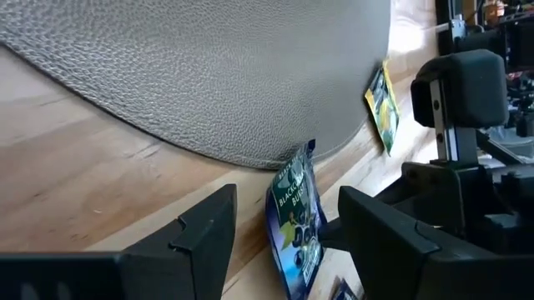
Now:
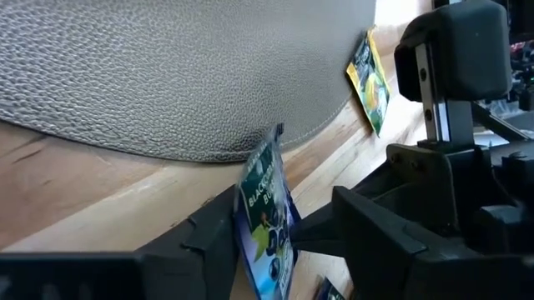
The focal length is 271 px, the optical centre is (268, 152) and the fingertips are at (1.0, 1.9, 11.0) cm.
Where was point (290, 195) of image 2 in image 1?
[319, 201]
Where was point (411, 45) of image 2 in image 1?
[426, 80]
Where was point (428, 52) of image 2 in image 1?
[440, 86]
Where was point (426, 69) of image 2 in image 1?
[439, 101]
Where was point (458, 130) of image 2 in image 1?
[465, 151]
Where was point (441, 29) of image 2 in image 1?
[452, 70]
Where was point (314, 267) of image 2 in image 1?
[336, 267]
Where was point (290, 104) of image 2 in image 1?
[321, 123]
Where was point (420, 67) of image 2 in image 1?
[433, 98]
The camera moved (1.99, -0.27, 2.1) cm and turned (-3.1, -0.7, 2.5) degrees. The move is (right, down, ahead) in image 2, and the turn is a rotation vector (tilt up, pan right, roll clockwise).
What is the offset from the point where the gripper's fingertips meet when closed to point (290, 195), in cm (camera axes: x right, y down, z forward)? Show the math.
In image 1: (319, 201)
Lens distortion: small
With the camera's turn undone = (319, 201) rotated by (3.1, 0.7, -2.5) degrees = (324, 184)
Shift in x = 324 − 290 = 34 px
Pixels from centre = 324 − 268 = 56 px
Depth = (focal length × move right − pixels from centre × move ahead) / shift = (271 × 1.99 − 56 × 2.1) / 34 = (539.29 − 117.6) / 34 = 421.69 / 34 = 12.4 cm
Right of the camera = (x − centre x) × depth / focal length = (290 − 268) × 12.4 / 271 = 1.0 cm
Down from the camera = (y − centre y) × depth / focal length = (195 − 152) × 12.4 / 271 = 2.0 cm
From the fingertips = (right, down, depth) − fingertips = (1.0, 2.0, 12.4) − (1.0, 1.9, 11.0) = (0.0, 0.1, 1.4) cm
Between the fingers? maybe
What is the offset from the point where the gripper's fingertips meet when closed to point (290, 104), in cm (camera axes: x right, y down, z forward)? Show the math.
In image 1: (321, 123)
Lens distortion: small
With the camera's turn undone = (321, 123) rotated by (3.1, 0.7, -2.5) degrees = (323, 106)
Shift in x = 323 − 290 = 33 px
Pixels from centre = 323 − 268 = 55 px
Depth = (focal length × move right − pixels from centre × move ahead) / shift = (271 × 1.99 − 55 × 2.1) / 33 = (539.29 − 115.5) / 33 = 423.79 / 33 = 12.8 cm
Right of the camera = (x − centre x) × depth / focal length = (290 − 268) × 12.8 / 271 = 1.0 cm
Down from the camera = (y − centre y) × depth / focal length = (104 − 152) × 12.8 / 271 = -2.3 cm
From the fingertips = (right, down, depth) − fingertips = (1.0, -2.3, 12.8) − (1.0, 1.9, 11.0) = (0.0, -4.2, 1.8) cm
Between the fingers? no
